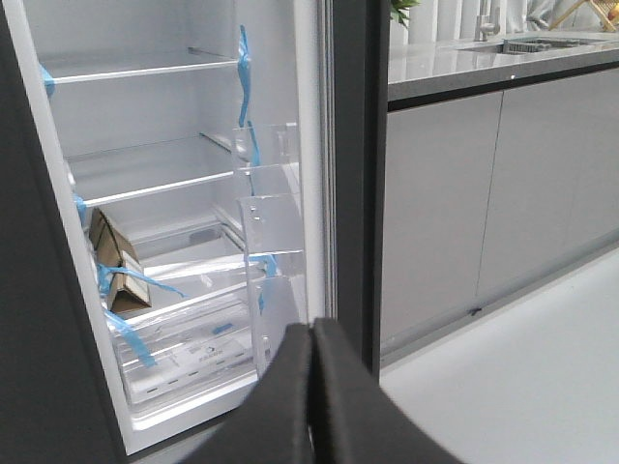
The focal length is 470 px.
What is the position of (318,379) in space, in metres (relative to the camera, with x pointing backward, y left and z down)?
(-0.092, -0.001, 0.031)

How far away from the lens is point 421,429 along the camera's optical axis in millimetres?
69

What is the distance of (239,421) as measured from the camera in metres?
0.073

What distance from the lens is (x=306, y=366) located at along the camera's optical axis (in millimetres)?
90

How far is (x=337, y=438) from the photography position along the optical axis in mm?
68

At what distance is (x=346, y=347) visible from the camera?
0.097m

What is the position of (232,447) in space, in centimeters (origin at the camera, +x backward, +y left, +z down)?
(-6.6, 1.1, 3.1)

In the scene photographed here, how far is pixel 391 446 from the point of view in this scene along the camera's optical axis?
0.065 meters

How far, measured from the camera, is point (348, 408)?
7.6 centimetres

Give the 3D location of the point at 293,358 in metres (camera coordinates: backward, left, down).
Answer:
(-0.092, 0.004, 0.027)

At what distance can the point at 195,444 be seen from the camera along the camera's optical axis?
85.6cm

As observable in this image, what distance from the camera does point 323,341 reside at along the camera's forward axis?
0.324 feet
